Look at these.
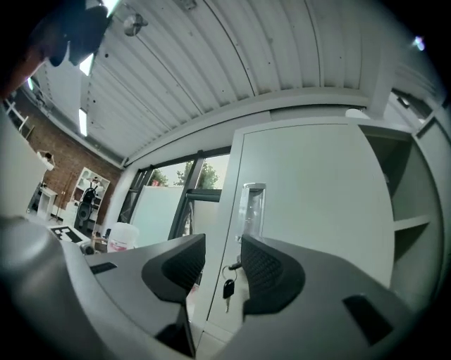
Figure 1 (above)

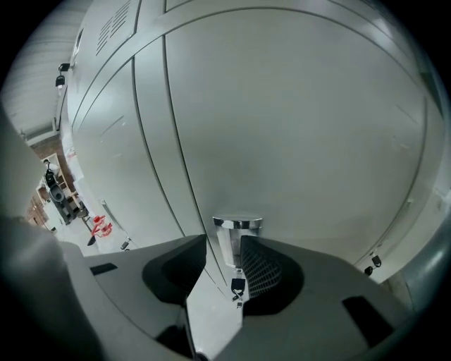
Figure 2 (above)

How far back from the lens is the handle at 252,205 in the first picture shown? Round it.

18 cm.

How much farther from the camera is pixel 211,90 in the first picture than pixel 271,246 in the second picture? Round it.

94 cm.

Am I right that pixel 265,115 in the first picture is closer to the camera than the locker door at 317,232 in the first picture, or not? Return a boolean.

False

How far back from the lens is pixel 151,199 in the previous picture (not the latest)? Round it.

178 cm.

